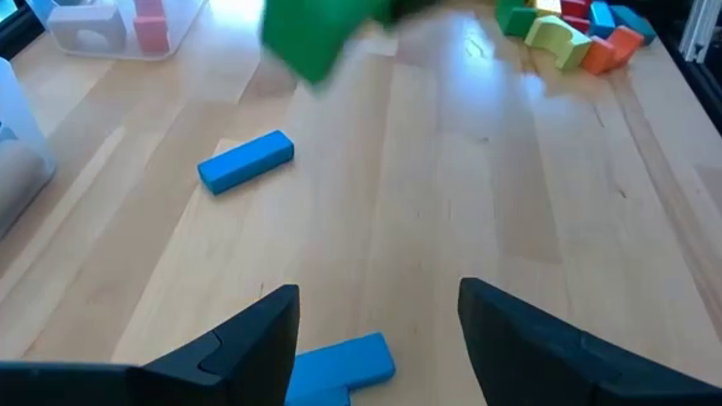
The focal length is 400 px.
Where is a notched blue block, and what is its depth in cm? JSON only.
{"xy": [342, 366], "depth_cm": 22.7}
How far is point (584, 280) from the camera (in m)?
0.286
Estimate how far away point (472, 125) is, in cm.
38.1
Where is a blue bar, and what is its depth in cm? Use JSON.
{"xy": [247, 163], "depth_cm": 31.6}
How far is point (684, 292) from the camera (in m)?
0.285
